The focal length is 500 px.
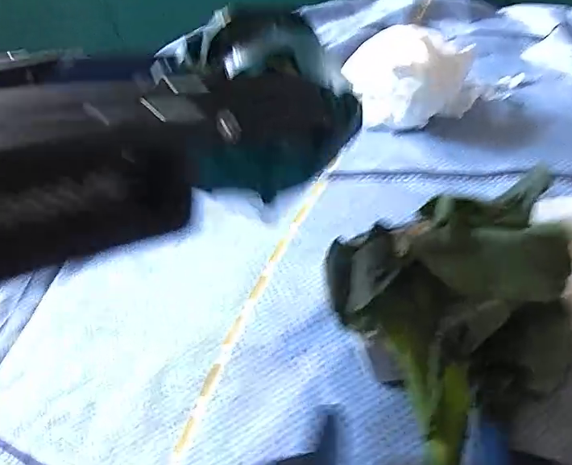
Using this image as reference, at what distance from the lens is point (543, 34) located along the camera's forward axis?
0.289m

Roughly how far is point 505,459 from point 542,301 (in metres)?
0.037

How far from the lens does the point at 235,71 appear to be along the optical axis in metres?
0.140

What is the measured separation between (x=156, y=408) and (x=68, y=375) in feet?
0.173

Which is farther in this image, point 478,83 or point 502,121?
point 478,83

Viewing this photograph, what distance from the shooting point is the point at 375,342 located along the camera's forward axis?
0.431 ft

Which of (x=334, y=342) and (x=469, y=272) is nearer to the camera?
(x=469, y=272)

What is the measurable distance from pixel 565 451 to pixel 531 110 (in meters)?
0.180

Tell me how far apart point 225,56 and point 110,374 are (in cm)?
12.1

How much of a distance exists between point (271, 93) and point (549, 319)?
0.300ft

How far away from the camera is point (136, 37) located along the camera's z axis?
0.855 metres

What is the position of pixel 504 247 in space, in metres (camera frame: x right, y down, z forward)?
(0.049, 0.003, 0.104)

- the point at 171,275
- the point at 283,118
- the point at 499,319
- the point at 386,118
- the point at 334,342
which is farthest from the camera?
the point at 386,118

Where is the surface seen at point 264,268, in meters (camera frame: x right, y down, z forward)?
(-0.008, 0.014, 0.195)

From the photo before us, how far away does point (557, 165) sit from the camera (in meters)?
0.188

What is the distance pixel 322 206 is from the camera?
213 mm

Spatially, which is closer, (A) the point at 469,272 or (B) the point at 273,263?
(A) the point at 469,272

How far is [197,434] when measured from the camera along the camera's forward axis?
0.482ft

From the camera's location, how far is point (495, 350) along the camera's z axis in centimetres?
10.8

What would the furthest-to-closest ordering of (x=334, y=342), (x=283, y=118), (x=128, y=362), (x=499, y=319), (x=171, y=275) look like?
(x=171, y=275), (x=128, y=362), (x=334, y=342), (x=283, y=118), (x=499, y=319)

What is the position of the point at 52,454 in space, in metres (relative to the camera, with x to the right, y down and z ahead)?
(-0.092, 0.077, 0.158)

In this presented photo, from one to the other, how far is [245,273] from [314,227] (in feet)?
0.111

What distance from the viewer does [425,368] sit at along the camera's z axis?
107 mm
